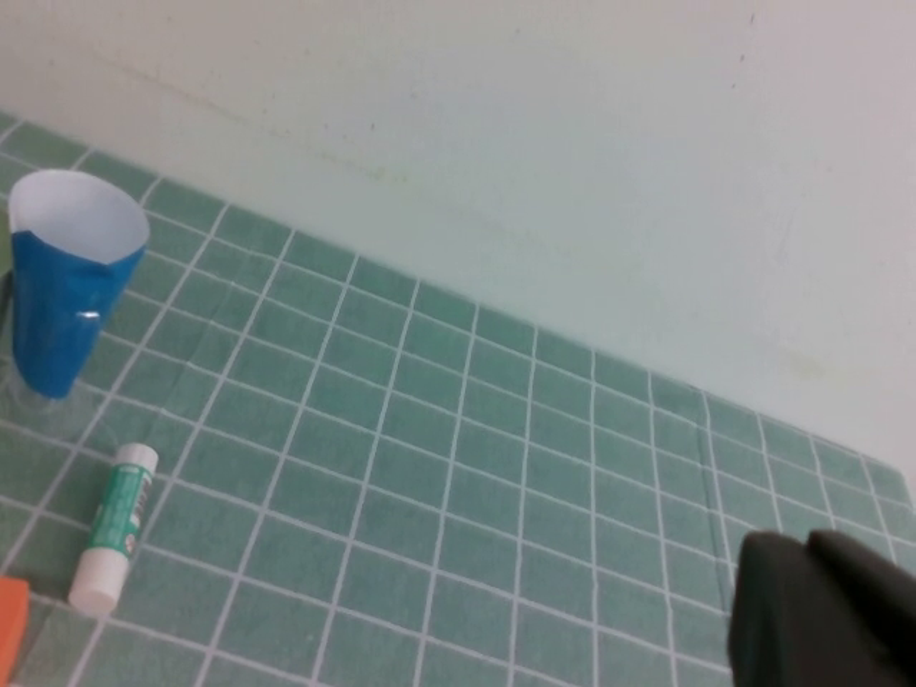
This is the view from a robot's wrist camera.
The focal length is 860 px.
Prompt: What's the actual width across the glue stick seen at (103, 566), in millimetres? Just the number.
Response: 20

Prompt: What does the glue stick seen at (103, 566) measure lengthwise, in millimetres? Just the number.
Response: 85

